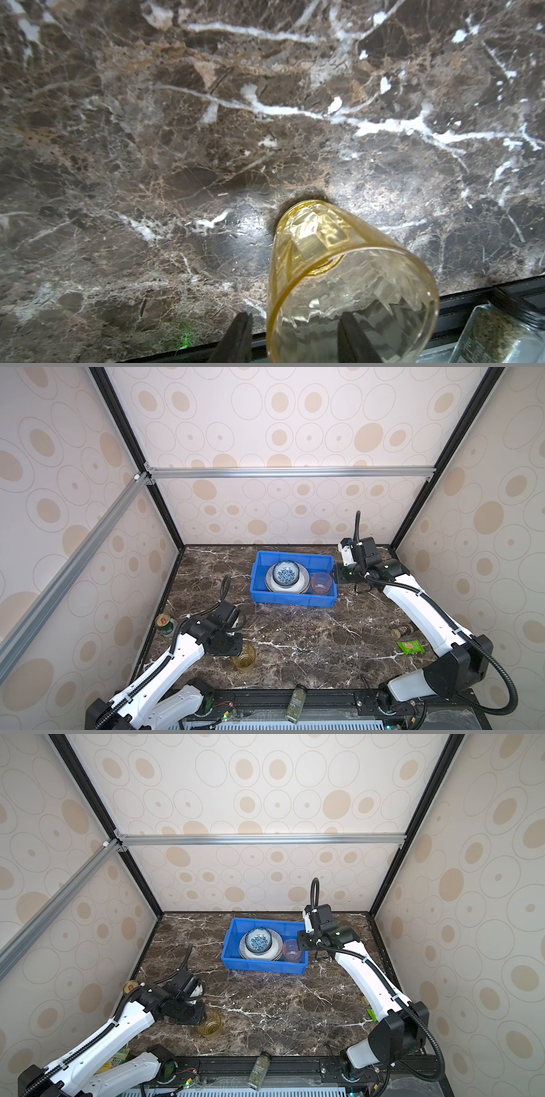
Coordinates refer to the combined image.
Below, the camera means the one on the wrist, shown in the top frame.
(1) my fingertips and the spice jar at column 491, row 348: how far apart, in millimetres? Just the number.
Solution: 241
